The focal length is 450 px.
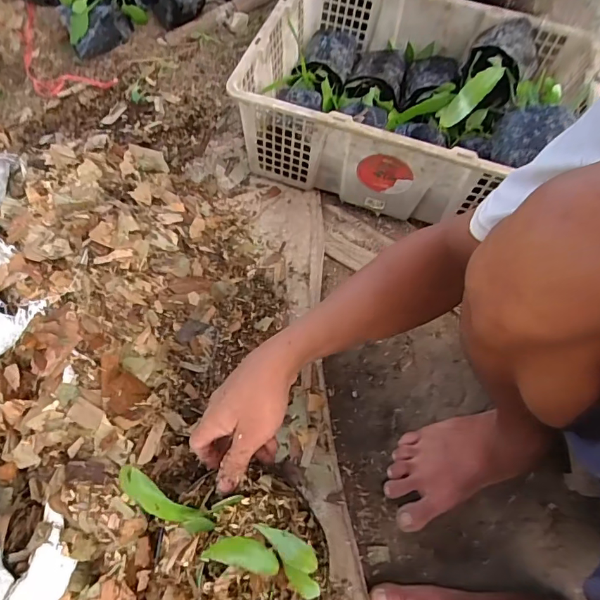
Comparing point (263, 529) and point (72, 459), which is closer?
point (263, 529)

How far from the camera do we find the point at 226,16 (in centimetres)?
86.3

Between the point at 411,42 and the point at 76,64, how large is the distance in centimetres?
60.5

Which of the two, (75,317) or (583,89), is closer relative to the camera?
(75,317)

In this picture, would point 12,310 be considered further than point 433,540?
No

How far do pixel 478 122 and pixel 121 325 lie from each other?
58.7 centimetres

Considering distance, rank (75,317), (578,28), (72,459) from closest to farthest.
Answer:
(72,459) < (75,317) < (578,28)

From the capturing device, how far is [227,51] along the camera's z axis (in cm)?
83.6

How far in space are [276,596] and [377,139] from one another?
50.4 centimetres

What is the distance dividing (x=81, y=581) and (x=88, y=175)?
1.675ft

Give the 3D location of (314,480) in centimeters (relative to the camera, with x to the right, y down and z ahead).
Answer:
(1.7, 22.0, 55.6)

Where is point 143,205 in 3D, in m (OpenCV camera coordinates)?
(-0.230, -0.139, 0.647)

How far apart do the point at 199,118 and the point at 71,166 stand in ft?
0.79

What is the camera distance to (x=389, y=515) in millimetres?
552

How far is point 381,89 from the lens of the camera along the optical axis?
28.00 inches

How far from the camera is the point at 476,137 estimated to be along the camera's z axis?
67.0 cm

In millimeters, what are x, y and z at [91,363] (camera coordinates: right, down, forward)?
(-258, 78, 545)

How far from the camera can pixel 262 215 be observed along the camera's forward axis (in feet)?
2.31

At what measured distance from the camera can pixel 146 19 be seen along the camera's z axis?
32.64 inches

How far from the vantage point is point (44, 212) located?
1.822 feet

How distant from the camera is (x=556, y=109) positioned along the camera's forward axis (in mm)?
570

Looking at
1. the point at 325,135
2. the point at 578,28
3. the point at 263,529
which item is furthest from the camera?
the point at 578,28

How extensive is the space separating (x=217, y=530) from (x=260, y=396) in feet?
0.40
